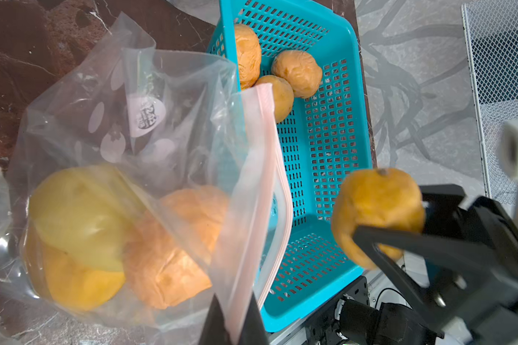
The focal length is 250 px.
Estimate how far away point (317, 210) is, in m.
0.445
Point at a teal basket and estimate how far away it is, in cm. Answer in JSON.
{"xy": [324, 141], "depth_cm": 42.9}
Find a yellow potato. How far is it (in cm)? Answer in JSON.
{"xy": [283, 95], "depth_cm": 34.6}
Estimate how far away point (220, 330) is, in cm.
6.9
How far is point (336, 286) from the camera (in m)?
0.318
